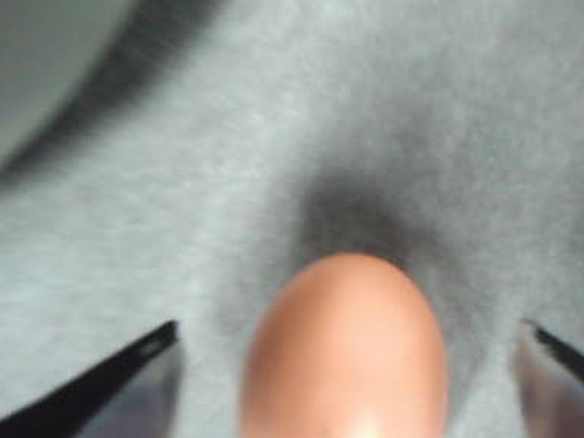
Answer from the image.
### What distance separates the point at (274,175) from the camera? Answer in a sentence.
Relative to the camera, the point at (274,175) sits at a depth of 0.172 metres.

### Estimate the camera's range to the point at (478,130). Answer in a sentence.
The point at (478,130) is at a depth of 0.163 metres.

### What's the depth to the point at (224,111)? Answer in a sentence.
The point at (224,111) has a depth from the camera of 0.174 metres.

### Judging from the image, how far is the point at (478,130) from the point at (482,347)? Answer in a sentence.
A string stretched from the point at (478,130) to the point at (482,347) would measure 0.052 metres.

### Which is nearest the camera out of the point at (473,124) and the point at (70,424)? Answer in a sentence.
Depth-wise, of the point at (473,124) and the point at (70,424), the nearer is the point at (70,424).

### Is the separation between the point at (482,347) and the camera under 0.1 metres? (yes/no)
No

